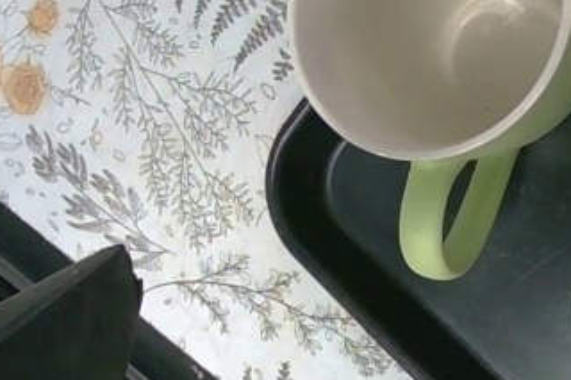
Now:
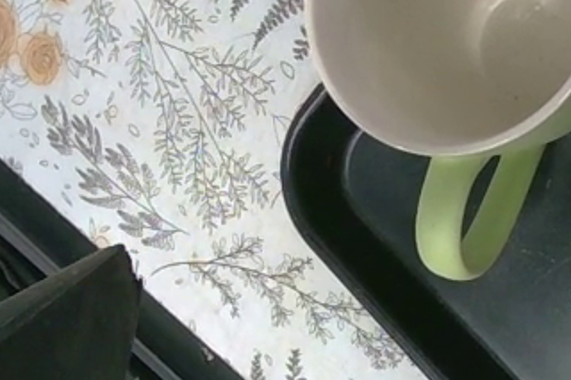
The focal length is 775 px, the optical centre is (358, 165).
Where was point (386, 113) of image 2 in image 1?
[367, 122]
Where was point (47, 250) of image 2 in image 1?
[34, 278]
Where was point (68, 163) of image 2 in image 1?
[54, 190]
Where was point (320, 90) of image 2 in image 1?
[302, 106]
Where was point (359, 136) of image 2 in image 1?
[341, 150]
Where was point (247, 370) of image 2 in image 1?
out of view
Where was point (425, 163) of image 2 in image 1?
[406, 169]
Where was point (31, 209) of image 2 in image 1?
[17, 238]
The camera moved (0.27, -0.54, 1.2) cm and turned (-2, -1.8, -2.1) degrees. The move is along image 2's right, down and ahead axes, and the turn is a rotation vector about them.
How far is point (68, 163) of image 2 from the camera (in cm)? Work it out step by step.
In image 1: (54, 190)
Lens distortion: small
With the camera's turn undone = (54, 190) rotated by (2, 1.8, 2.1) degrees = (82, 152)
Shift in x = 82 − 68 = 14 px
Pixels from centre = 82 − 358 = -276 px
Depth = (focal length × move right − pixels from centre × move ahead) ÷ shift = (775 × 0.27 − (-276) × 1.2) ÷ 14 = (209.25 − (-331.2)) ÷ 14 = 540.45 ÷ 14 = 38.6 cm
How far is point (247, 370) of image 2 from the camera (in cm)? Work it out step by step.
In image 1: out of view, so can't triangulate
Depth ≈ 34.4 cm
